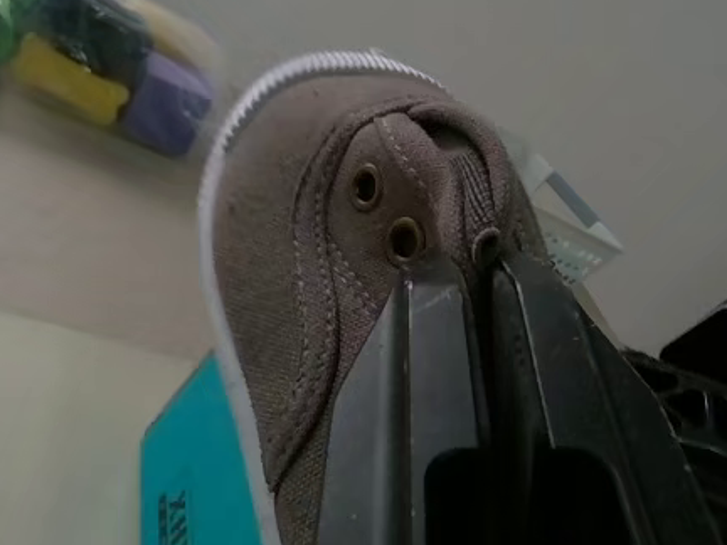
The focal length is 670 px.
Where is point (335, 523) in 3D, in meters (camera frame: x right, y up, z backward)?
(-0.002, -0.023, -0.063)

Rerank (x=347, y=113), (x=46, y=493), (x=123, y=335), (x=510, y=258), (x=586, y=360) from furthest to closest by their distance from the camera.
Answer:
1. (x=123, y=335)
2. (x=46, y=493)
3. (x=347, y=113)
4. (x=510, y=258)
5. (x=586, y=360)

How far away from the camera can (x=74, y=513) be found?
0.811 ft

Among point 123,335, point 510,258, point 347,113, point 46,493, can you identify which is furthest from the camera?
point 123,335

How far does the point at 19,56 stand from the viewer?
402 mm

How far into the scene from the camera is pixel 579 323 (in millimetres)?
74

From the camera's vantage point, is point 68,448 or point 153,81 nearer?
point 68,448

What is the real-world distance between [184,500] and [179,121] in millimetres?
286

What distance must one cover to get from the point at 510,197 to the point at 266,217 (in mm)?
43

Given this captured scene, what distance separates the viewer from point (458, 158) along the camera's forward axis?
10.8cm

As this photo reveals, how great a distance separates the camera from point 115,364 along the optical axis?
0.31 m

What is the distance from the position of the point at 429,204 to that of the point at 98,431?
0.735 ft

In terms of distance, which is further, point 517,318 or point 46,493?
point 46,493

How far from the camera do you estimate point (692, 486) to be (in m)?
0.06

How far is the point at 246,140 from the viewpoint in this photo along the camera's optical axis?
0.13 m

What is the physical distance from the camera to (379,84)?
0.12 metres

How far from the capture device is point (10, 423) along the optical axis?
10.14 inches

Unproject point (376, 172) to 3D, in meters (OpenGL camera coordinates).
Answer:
(0.002, 0.016, -0.107)

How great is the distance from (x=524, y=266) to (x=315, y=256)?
0.04m

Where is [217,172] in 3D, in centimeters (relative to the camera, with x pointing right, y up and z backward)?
(-2.8, 2.0, -13.2)

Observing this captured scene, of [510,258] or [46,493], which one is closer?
[510,258]

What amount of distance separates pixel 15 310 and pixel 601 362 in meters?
0.29
